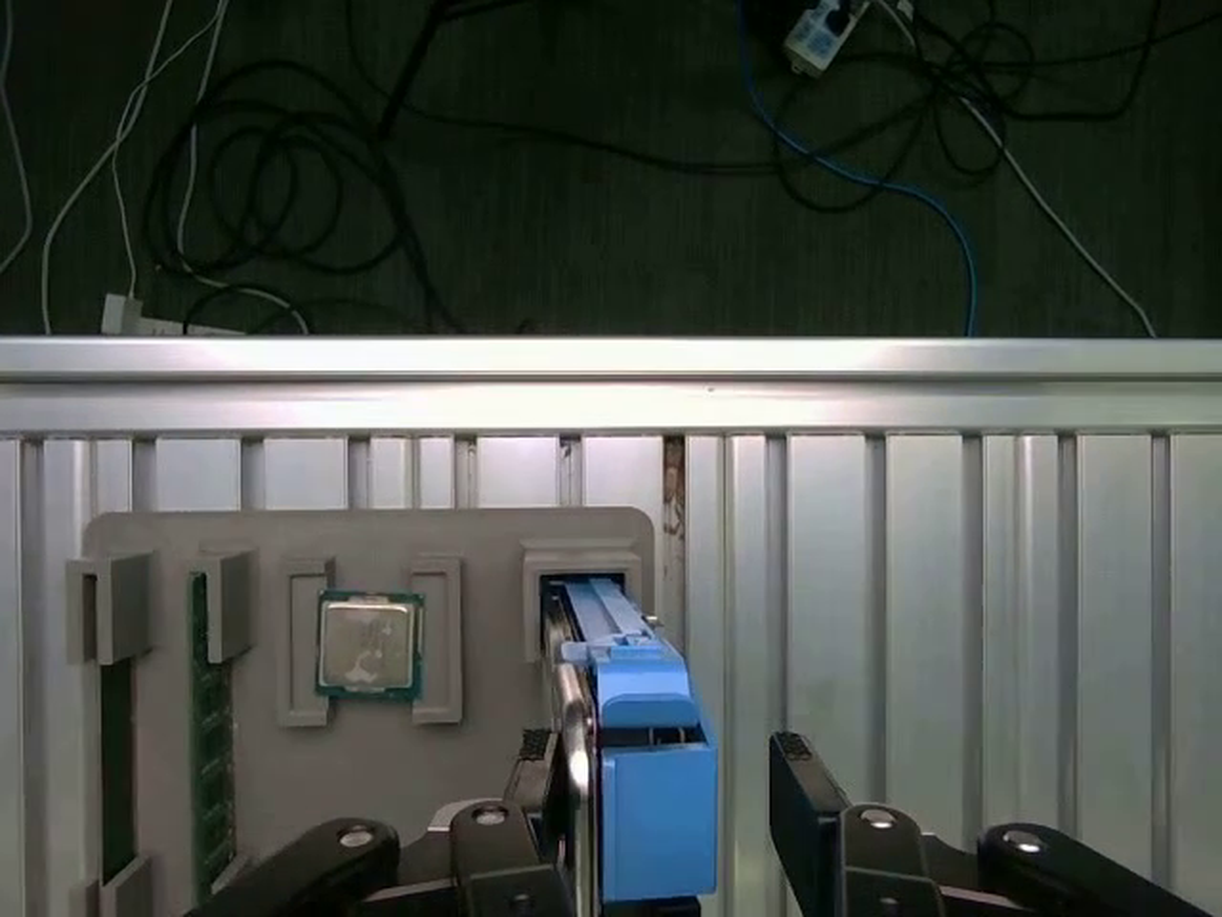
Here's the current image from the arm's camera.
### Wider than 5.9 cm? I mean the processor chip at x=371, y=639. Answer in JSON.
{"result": false}

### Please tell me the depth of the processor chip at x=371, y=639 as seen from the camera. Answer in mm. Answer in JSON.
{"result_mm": 265}

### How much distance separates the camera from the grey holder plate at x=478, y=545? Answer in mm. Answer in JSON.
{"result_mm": 278}

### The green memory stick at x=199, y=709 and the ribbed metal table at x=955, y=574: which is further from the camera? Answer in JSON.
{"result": "ribbed metal table"}

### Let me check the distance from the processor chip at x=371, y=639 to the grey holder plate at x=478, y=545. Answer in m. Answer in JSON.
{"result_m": 0.049}

